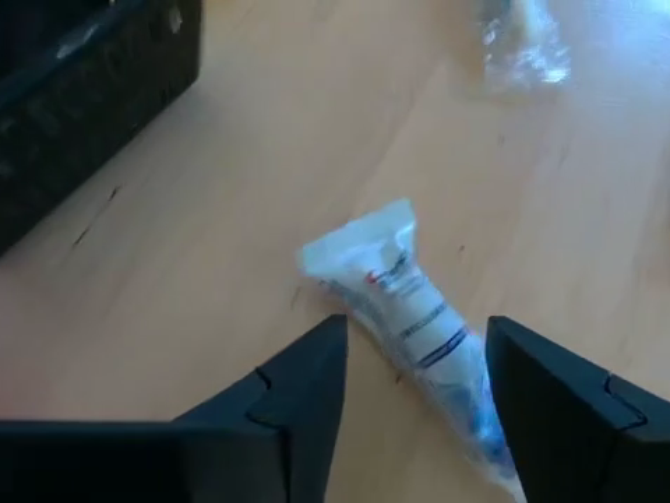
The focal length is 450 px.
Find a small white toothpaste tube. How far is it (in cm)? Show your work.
Pixel: (359, 260)
Edges: (349, 224), (478, 466)
Apparent size = sqrt((478 - 349)**2 + (466 - 224)**2) = 274 px
Physical size ~ 7.7 cm
Depth = focal length * physical size / apparent size = 450 * 7.7 / 274 = 12.6 cm
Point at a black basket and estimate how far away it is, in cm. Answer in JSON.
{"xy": [32, 137], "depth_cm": 10.1}
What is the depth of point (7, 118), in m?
0.091
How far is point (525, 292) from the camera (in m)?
0.147
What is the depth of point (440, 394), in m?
0.125
